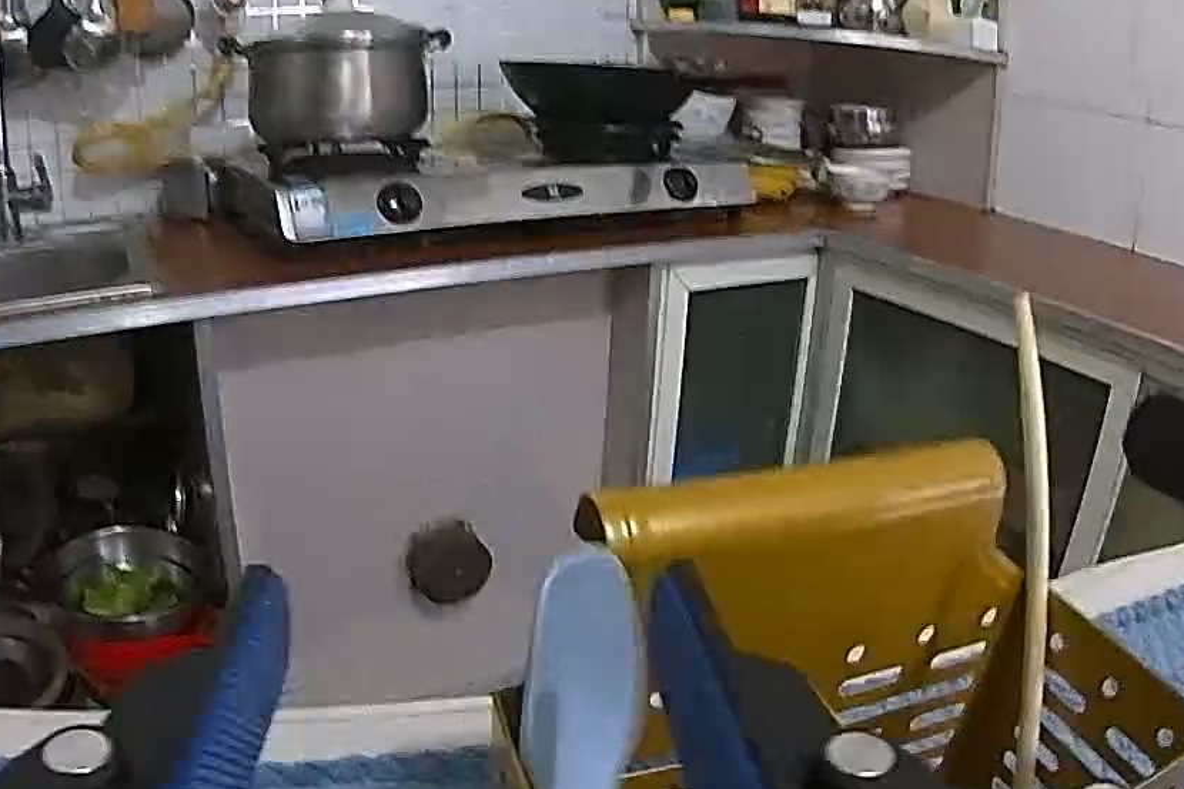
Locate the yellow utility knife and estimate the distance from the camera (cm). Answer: Not visible
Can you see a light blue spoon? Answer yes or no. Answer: Yes
